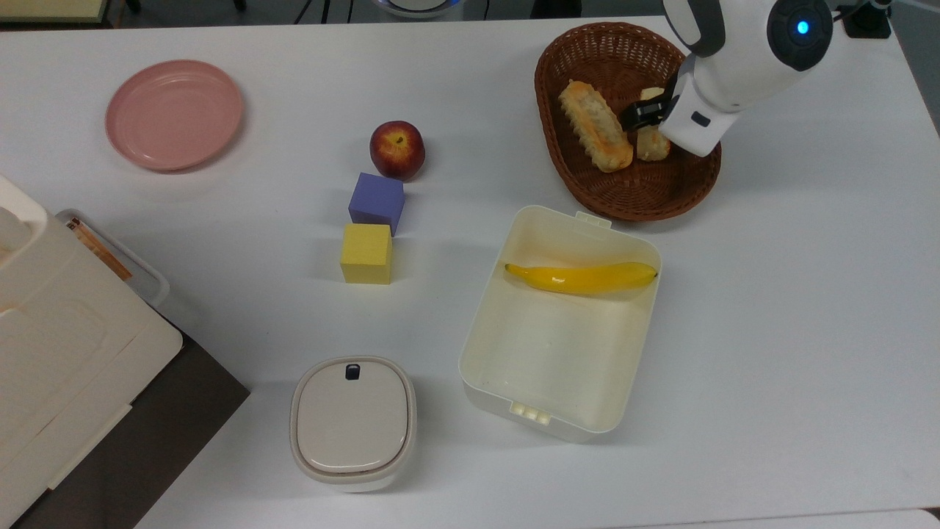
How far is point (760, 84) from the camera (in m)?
0.64
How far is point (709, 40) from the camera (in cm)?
64.9
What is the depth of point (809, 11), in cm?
59.5
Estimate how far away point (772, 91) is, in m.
0.65
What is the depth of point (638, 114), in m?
0.84
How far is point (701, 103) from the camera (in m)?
0.73
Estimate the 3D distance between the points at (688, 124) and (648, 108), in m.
0.11
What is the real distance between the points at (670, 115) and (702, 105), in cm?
3.5
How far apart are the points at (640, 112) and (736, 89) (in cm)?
18.0
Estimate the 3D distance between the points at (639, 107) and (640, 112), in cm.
0.6
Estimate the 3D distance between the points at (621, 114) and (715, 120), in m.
0.17
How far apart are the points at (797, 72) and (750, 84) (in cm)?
4.5
